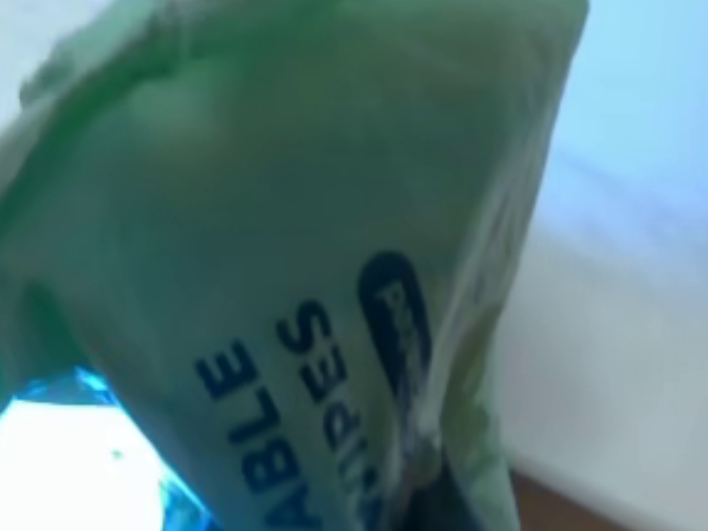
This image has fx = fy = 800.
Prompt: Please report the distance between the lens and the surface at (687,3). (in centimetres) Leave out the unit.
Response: 16.6

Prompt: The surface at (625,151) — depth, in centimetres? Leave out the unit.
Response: 19.8

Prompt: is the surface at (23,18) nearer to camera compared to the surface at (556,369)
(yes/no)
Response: yes

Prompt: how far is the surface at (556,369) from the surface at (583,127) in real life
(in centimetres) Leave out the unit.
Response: 10.5

